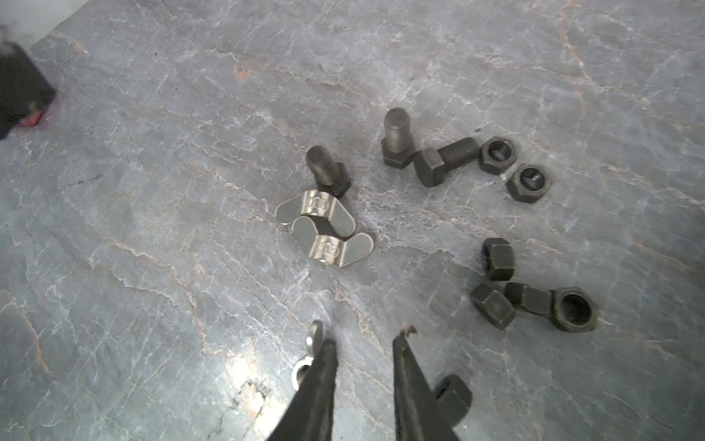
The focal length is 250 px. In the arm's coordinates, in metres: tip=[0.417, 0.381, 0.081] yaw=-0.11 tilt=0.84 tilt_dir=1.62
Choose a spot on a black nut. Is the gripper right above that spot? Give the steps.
Black nut: at (452, 397)
Going straight down, the gripper lands at: (377, 336)
Error right in the image ≈ 0.039 m
Error up in the image ≈ -0.024 m
Image right, in the arm's axes = (cos(yaw), sin(yaw)) = (cos(-0.11), sin(-0.11)) = (0.994, -0.110)
Image up, in the arm's axes = (-sin(yaw), cos(yaw)) = (0.110, 0.994)
Move = error right · image right + error up · image up = 0.039 · (0.994, -0.110) + (-0.024) · (0.110, 0.994) = (0.036, -0.028) m
New position = tip + move = (0.417, 0.381) + (0.036, -0.028) = (0.453, 0.353) m
Length of the move = √(0.036² + (-0.028)²) = 0.046 m
Lined up (within 0.02 m)? 0.046 ≥ 0.02, so no
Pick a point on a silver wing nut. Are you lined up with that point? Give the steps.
Silver wing nut: at (316, 335)
Going straight down, the gripper lands at: (377, 336)
Error right in the image ≈ -0.039 m
Error up in the image ≈ 0.001 m
Image right, in the arm's axes = (cos(yaw), sin(yaw)) = (cos(-0.11), sin(-0.11)) = (0.994, -0.110)
Image up, in the arm's axes = (-sin(yaw), cos(yaw)) = (0.110, 0.994)
Move = error right · image right + error up · image up = -0.039 · (0.994, -0.110) + 0.001 · (0.110, 0.994) = (-0.039, 0.005) m
New position = tip + move = (0.417, 0.381) + (-0.039, 0.005) = (0.378, 0.386) m
Length of the move = √((-0.039)² + 0.005²) = 0.039 m
Lined up (within 0.02 m)? 0.039 ≥ 0.02, so no
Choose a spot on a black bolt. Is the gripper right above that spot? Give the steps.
Black bolt: at (328, 172)
Going straight down, the gripper lands at: (377, 336)
Error right in the image ≈ -0.024 m
Error up in the image ≈ 0.092 m
Image right, in the arm's axes = (cos(yaw), sin(yaw)) = (cos(-0.11), sin(-0.11)) = (0.994, -0.110)
Image up, in the arm's axes = (-sin(yaw), cos(yaw)) = (0.110, 0.994)
Move = error right · image right + error up · image up = -0.024 · (0.994, -0.110) + 0.092 · (0.110, 0.994) = (-0.014, 0.094) m
New position = tip + move = (0.417, 0.381) + (-0.014, 0.094) = (0.403, 0.475) m
Length of the move = √((-0.014)² + 0.094²) = 0.095 m
Lined up (within 0.02 m)? 0.095 ≥ 0.02, so no
